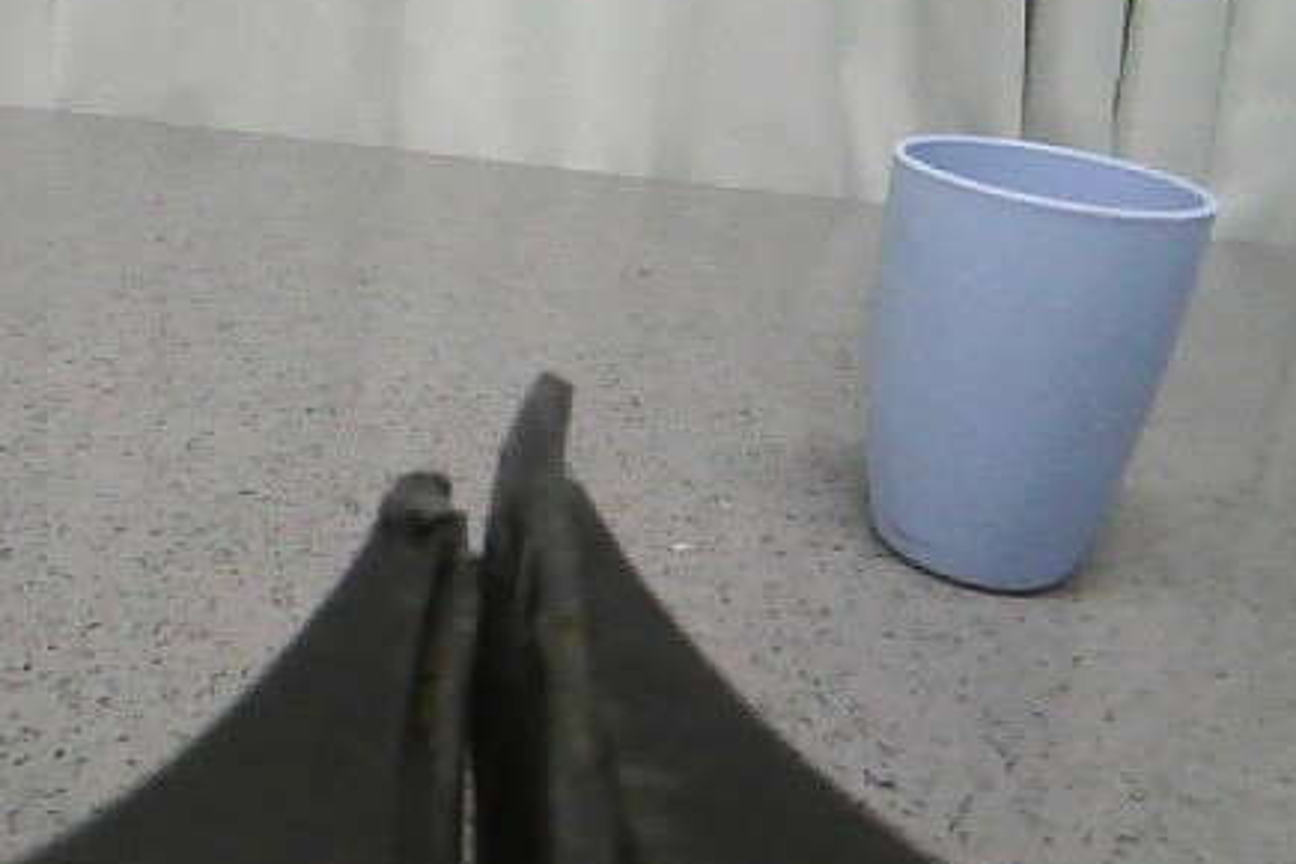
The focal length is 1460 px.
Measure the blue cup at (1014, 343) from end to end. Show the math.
True size ≈ 12.1 cm
Edges: (956, 578), (1063, 150)
Apparent size = √((1063 − 956)² + (578 − 150)²) = 441 px
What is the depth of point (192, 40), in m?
0.765
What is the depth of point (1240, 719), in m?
0.333
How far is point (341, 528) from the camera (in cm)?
36.9
